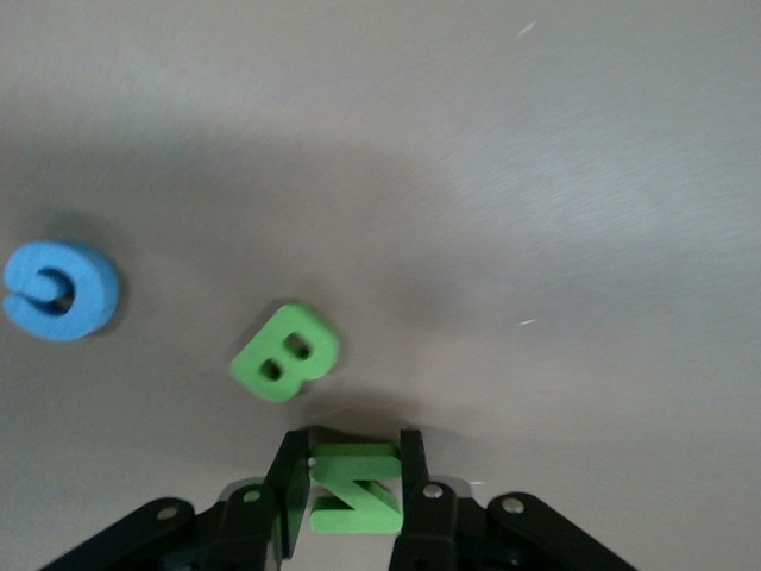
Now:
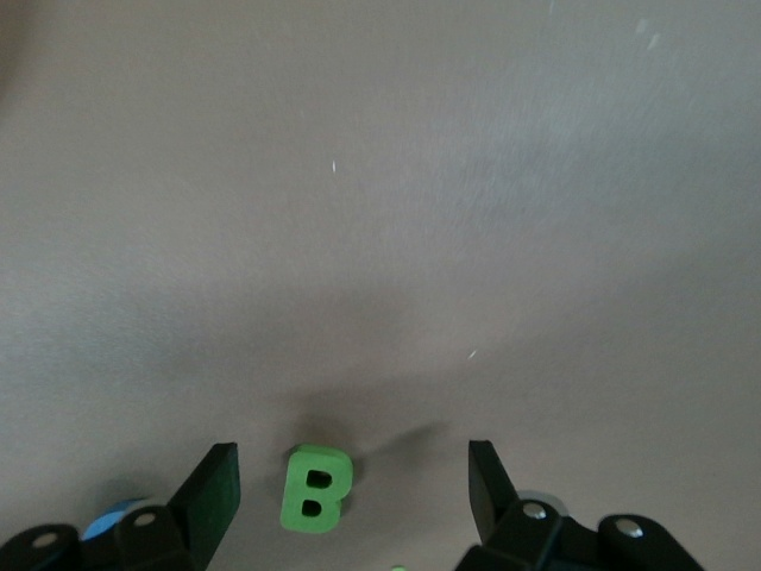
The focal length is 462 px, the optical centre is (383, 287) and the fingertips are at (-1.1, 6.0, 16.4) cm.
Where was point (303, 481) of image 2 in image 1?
[280, 338]
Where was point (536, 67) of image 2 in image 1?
out of view
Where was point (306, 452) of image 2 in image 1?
[300, 313]
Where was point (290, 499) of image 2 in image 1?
[256, 347]
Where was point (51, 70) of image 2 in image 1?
out of view
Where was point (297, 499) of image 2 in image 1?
[263, 352]
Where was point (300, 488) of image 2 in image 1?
[273, 342]
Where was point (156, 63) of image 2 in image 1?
out of view
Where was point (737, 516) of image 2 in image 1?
out of view
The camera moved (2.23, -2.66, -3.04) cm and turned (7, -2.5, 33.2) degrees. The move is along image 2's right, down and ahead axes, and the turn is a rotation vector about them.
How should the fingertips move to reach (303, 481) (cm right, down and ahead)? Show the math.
Match in image 1: (280, 338)
Lens distortion: small
With the camera's turn undone = (280, 338) rotated by (-7, 2.5, -33.2) degrees = (359, 436)
Parallax in x = 359 - 303 = 56 px
Pixels from centre = 359 - 383 = -24 px
Depth = (focal length · move right - pixels from centre · move ahead) / parallax = (462 · 2.23 - (-24) · (-3.04)) / 56 = (1030.26 - 72.96) / 56 = 957.3 / 56 = 17.1 cm
Right of the camera = (x - centre x) · depth / focal length = (303 - 383) · 17.1 / 462 = -3.0 cm
Down from the camera = (y - centre y) · depth / focal length = (481 - 287) · 17.1 / 462 = 7.2 cm
From the fingertips = (right, down, depth) - fingertips = (-3.0, 7.2, 17.1) - (-1.1, 6.0, 16.4) = (-1.9, 1.2, 0.7) cm
Is that point where the fingertips would close? maybe
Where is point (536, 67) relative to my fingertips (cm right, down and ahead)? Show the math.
Match in image 1: out of view, so can't triangulate
Depth ≈ 16.9 cm
Right of the camera = (x - centre x) · depth / focal length = (536 - 383) · 16.9 / 462 = 5.6 cm
Down from the camera = (y - centre y) · depth / focal length = (67 - 287) · 16.9 / 462 = -8.0 cm
From the fingertips = (right, down, depth) - fingertips = (5.6, -8.0, 16.9) - (-1.1, 6.0, 16.4) = (6.7, -14.0, 0.5) cm
Is that point where the fingertips would close? no
